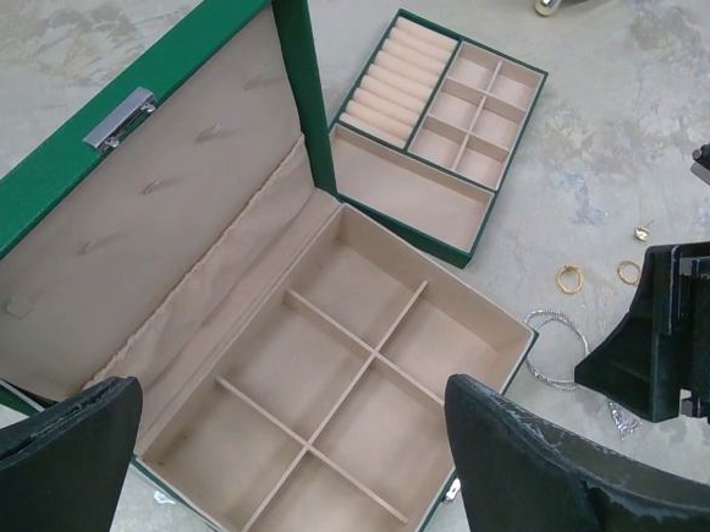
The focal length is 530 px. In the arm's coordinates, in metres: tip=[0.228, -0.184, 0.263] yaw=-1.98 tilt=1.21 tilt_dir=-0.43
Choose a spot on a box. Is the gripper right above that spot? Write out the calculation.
Box: at (164, 257)
Spot straight below the gripper: (283, 460)
Offset right in the image: about -0.069 m
Offset up in the image: about 0.093 m
Image right, in the arm's axes = (cos(yaw), sin(yaw)) = (cos(-1.98), sin(-1.98)) = (-0.398, -0.917)
Image up, in the arm's axes = (-sin(yaw), cos(yaw)) = (0.917, -0.398)
Move = offset right * image right + offset up * image up = -0.069 * (-0.398, -0.917) + 0.093 * (0.917, -0.398) = (0.113, 0.026) m
New position = tip + move = (0.228, -0.184) + (0.113, 0.026) = (0.341, -0.158) m
Length of the move = sqrt(0.113^2 + 0.026^2) = 0.116 m
Lined up (within 0.02 m)? 0.116 >= 0.02, so no
